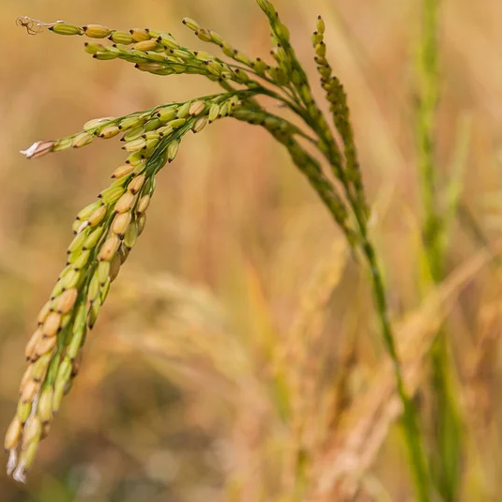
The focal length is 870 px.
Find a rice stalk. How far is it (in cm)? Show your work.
Location: (137, 192)
Opposite edges: (6, 448), (321, 20)
Size in pixels = √((321 - 6)² + (448 - 20)²) = 531 px
Physical size ≈ 10.3 cm
Depth = focal length × physical size / size in pixels = 870 × 10.3 / 531 = 16.9 cm
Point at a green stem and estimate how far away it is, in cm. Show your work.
Location: (399, 379)
Opposite edges: (363, 233), (427, 501)
Size in pixels = √((427 - 363)² + (501 - 233)²) = 276 px
Physical size ≈ 7.6 cm
Depth = focal length × physical size / size in pixels = 870 × 7.6 / 276 = 24.0 cm
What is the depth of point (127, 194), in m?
0.161
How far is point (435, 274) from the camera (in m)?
0.296
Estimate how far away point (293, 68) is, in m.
0.183
